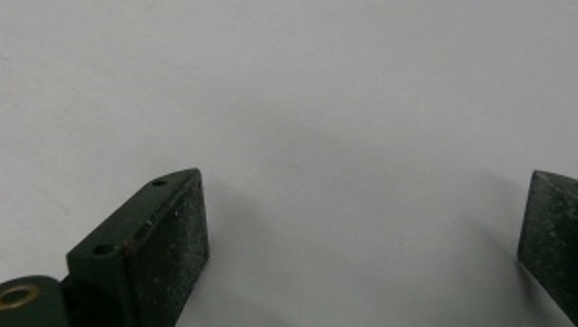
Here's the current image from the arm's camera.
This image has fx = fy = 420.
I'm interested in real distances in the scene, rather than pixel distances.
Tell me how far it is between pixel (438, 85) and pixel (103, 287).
About 10.6 cm.

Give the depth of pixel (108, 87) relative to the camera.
I'd say 12.9 cm.

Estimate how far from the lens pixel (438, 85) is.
That's 12.6 cm.

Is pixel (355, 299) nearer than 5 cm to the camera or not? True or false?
false

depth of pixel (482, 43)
Somewhere near 13.4 cm.

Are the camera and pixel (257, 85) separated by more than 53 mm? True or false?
true

